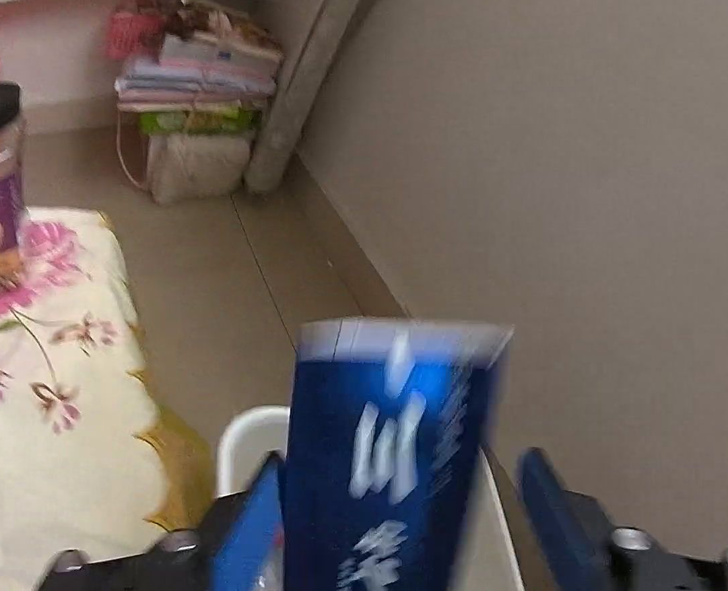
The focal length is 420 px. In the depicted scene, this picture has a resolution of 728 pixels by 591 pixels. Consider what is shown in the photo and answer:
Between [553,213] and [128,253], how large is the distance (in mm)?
717

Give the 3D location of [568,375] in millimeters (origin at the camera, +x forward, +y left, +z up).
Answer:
(473, -258, -97)

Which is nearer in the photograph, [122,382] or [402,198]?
[122,382]

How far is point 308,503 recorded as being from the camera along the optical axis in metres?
0.10

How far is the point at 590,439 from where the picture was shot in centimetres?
44.6

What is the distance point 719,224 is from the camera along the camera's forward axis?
309mm

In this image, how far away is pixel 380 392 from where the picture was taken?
10.7 centimetres

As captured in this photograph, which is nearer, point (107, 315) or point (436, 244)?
point (107, 315)

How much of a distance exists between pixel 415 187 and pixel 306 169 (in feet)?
1.19

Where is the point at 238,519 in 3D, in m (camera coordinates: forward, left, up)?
(0.080, 0.029, -0.049)

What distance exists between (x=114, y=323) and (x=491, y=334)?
47.9cm

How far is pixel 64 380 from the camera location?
0.25 meters

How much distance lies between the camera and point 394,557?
10.3 centimetres

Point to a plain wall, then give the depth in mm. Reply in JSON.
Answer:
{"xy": [650, 178], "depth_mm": 372}

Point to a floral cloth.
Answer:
(10, 414)

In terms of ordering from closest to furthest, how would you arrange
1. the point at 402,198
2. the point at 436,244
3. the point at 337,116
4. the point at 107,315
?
the point at 107,315 < the point at 436,244 < the point at 402,198 < the point at 337,116

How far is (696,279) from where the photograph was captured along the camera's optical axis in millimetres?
336

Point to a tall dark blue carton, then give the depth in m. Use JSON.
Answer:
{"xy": [387, 488], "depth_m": 0.105}

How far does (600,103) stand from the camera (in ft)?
1.34

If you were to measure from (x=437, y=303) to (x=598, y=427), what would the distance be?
1.043ft
